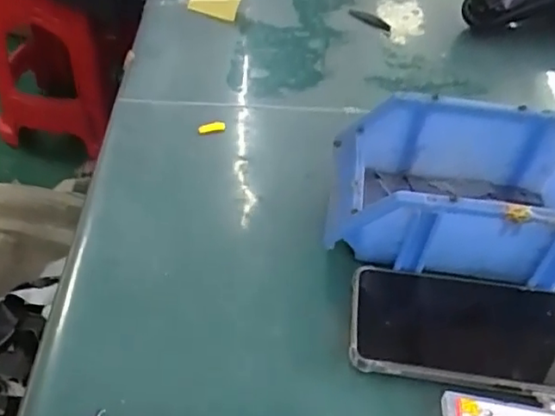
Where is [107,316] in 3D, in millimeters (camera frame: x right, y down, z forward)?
(-123, 78, 409)

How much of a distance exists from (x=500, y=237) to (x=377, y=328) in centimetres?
14.7

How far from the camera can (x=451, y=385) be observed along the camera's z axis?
1.185 feet

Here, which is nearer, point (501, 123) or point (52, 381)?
point (52, 381)

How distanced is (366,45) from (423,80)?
0.255 ft

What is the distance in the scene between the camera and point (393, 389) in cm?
36.8

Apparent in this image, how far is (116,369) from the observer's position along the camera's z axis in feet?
1.273

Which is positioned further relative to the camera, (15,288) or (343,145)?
(15,288)

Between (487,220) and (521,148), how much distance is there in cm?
12.2

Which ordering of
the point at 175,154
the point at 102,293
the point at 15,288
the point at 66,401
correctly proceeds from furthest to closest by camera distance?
the point at 15,288
the point at 175,154
the point at 102,293
the point at 66,401

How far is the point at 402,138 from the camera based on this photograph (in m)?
0.481

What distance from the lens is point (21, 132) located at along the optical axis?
5.650 feet

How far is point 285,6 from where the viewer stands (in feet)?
2.493

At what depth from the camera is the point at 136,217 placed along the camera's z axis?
456 millimetres

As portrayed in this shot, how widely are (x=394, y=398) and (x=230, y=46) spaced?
44.4 centimetres

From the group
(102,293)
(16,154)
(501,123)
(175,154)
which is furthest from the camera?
(16,154)

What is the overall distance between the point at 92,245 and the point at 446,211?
0.249 metres

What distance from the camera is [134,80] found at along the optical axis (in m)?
0.633

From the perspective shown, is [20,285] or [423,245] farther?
[20,285]

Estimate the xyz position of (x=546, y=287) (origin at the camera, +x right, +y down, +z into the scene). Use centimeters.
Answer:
(18.0, 5.3, 41.6)

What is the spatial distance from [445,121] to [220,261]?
0.202m

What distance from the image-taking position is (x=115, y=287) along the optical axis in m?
0.420

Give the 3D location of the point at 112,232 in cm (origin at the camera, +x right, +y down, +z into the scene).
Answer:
(-12.7, 1.8, 43.8)
